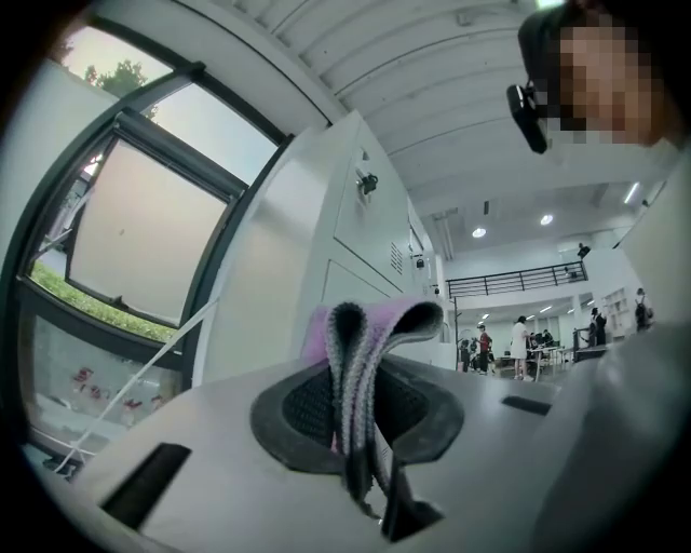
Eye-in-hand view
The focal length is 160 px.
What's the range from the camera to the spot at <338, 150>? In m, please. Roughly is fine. 0.24 metres
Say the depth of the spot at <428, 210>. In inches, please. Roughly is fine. 62 inches
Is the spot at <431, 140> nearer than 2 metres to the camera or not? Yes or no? Yes
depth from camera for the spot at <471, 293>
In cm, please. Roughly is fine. 542 centimetres
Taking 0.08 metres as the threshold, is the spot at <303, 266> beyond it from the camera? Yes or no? Yes
